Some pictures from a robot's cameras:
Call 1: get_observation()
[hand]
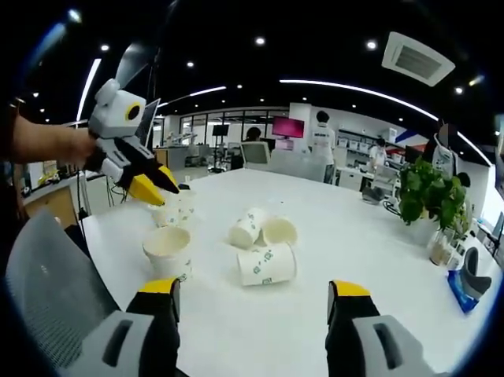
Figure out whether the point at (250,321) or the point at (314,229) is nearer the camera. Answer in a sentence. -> Between the point at (314,229) and the point at (250,321), the one more in the foreground is the point at (250,321).
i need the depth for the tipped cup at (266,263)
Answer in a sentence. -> The estimated depth of the tipped cup at (266,263) from the camera is 234 mm.
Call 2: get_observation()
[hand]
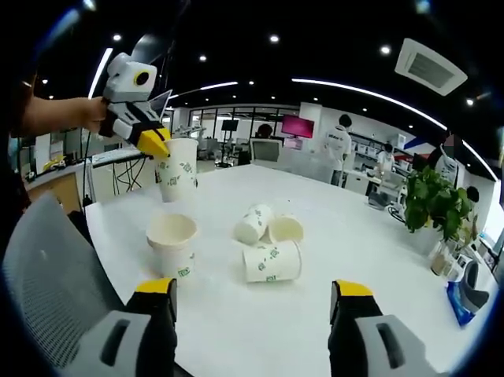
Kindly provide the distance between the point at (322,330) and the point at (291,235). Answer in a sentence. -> The point at (291,235) lies at a distance from the point at (322,330) of about 206 mm.
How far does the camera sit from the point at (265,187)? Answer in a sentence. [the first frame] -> Seen from the camera, the point at (265,187) lies at a depth of 848 mm.
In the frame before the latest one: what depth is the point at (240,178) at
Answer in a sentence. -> As far as I can tell, the point at (240,178) is 984 mm from the camera.
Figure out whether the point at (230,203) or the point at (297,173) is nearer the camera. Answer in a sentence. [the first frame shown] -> Of the point at (297,173) and the point at (230,203), the shallower in depth is the point at (230,203).
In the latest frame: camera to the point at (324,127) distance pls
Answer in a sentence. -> The camera sees the point at (324,127) at a depth of 4152 mm.
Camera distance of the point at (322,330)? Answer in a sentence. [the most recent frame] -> The point at (322,330) has a depth from the camera of 168 mm.
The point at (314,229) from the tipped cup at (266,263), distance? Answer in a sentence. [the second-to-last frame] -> The 3D distance between the point at (314,229) and the tipped cup at (266,263) comes to 273 mm.
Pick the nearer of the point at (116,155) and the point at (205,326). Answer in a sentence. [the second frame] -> Looking at the point at (116,155) and the point at (205,326), the camera sits closer to the point at (205,326).
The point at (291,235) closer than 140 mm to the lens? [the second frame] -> nope
